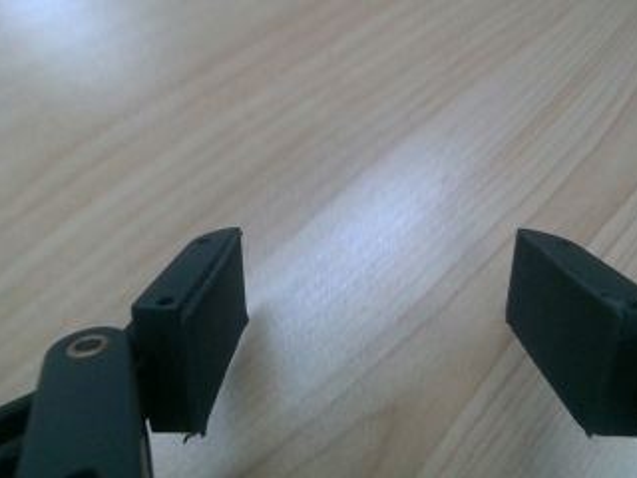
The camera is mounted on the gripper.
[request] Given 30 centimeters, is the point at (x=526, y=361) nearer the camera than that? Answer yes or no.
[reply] Yes.
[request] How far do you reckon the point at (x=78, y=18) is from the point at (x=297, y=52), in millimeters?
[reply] About 93 millimeters.
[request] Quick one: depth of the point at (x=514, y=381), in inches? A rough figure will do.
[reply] About 4 inches.
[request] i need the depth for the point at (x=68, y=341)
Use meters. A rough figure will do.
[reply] About 0.07 meters.
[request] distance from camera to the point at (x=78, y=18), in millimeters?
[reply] About 181 millimeters.
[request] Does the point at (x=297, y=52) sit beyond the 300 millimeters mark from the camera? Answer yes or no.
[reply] No.
